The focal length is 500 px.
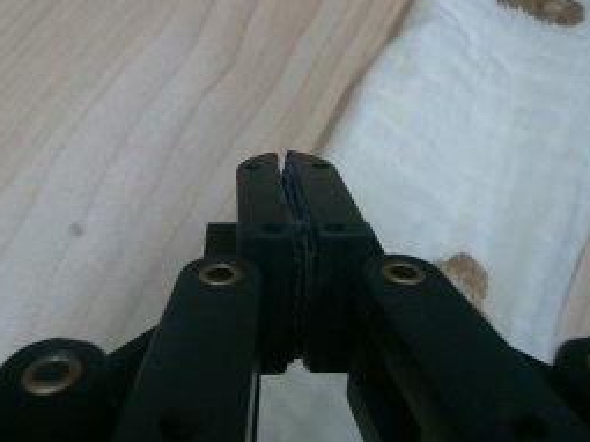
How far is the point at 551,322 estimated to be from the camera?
0.141 meters

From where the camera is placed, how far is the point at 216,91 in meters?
0.155

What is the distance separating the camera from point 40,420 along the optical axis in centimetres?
5.2

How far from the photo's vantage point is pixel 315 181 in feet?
0.334

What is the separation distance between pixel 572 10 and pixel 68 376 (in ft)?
0.651

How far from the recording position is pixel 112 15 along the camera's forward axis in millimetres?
161

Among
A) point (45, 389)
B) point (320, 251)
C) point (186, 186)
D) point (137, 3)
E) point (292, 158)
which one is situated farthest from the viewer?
point (137, 3)

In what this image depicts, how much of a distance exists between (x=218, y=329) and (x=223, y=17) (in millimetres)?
132

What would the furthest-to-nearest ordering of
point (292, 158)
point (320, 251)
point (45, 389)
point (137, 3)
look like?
point (137, 3) → point (292, 158) → point (320, 251) → point (45, 389)

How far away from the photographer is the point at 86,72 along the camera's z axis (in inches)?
6.01

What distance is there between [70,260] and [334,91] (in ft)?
0.309

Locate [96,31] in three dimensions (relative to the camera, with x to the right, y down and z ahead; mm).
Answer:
(-66, -63, 158)

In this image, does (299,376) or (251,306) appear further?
(299,376)

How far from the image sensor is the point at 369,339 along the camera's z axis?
8.0 centimetres

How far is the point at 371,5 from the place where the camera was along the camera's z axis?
0.174 m

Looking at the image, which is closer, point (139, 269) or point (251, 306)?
point (251, 306)

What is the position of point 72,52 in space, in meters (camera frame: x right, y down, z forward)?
(-0.072, -0.055, 0.155)

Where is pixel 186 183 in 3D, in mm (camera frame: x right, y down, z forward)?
(-32, -11, 143)

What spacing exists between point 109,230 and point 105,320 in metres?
0.025

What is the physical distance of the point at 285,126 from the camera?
154 mm

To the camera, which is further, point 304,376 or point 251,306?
point 304,376

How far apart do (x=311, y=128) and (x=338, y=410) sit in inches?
3.16

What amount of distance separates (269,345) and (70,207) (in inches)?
3.23
